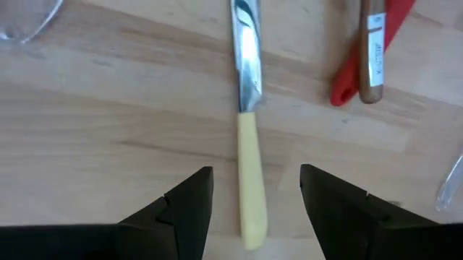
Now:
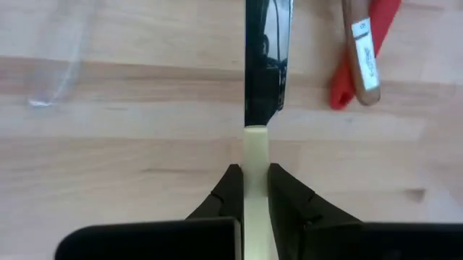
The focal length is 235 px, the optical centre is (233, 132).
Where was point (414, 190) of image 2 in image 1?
[392, 202]
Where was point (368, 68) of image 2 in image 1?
[376, 65]
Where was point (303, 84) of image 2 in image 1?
[307, 74]
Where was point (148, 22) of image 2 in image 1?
out of view
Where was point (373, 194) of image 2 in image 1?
hidden
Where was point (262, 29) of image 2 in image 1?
out of view
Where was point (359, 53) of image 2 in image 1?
[370, 47]
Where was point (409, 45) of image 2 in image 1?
[410, 54]
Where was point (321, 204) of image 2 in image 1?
on the gripper
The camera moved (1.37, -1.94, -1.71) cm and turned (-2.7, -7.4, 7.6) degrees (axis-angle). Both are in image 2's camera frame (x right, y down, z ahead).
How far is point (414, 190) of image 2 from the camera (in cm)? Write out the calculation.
Match in image 1: (392, 202)
Lens distortion: small
With the camera's turn undone = (392, 202) rotated by (2.7, 7.4, -7.6) degrees = (447, 171)
Shift in x = 447 - 414 = 33 px
Pixels from centre = 447 - 233 = 214 px
Depth = (focal length × move right - pixels from centre × move ahead) / shift = (235 × 1.37 - 214 × (-1.71)) / 33 = (321.95 - (-365.94)) / 33 = 687.89 / 33 = 20.8 cm
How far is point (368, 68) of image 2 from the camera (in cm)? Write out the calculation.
Match in image 1: (376, 65)
Lens distortion: small
With the camera's turn undone = (376, 65) rotated by (2.7, 7.4, -7.6) degrees = (412, 23)
Shift in y = 23 - 68 = -45 px
Pixels from centre = 23 - 132 = -109 px
Depth = (focal length × move down - pixels from centre × move ahead) / shift = (235 × (-1.94) - (-109) × (-1.71)) / (-45) = (-455.9 - 186.39) / (-45) = -642.29 / (-45) = 14.3 cm
